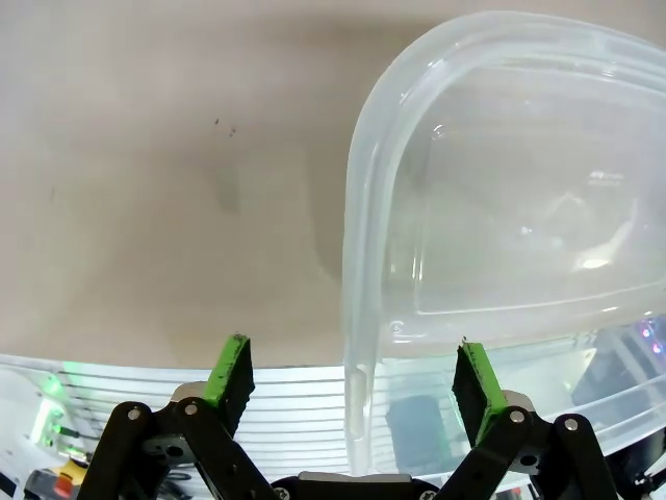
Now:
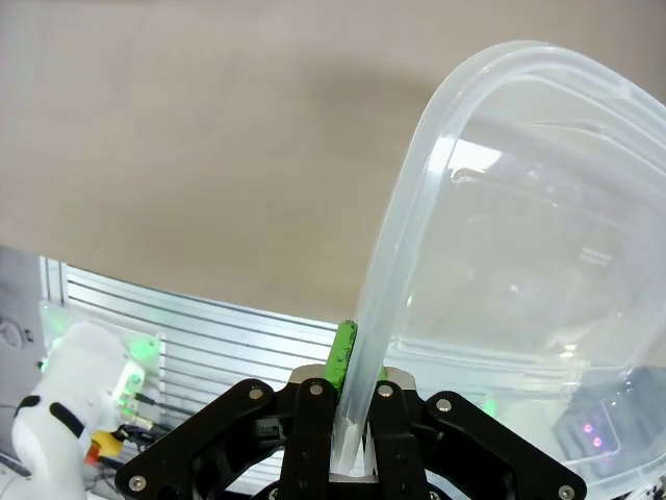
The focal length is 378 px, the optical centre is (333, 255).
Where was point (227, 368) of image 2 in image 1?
[125, 389]
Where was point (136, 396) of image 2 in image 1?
[61, 430]
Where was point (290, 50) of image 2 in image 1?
out of view
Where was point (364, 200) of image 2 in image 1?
[9, 199]
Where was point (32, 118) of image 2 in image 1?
out of view
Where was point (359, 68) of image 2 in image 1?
out of view
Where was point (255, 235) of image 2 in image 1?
out of view
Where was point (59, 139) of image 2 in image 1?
out of view
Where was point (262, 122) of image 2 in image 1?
out of view
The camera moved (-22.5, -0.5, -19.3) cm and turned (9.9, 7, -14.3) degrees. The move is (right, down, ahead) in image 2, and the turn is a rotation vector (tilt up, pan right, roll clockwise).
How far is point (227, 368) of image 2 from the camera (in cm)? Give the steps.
Match in image 1: (125, 389)
Lens distortion: too large to triangulate
Estimated depth ≈ 58.2 cm
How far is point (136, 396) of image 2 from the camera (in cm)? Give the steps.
Match in image 1: (61, 430)
Lens distortion: too large to triangulate
Estimated depth ≈ 54.0 cm
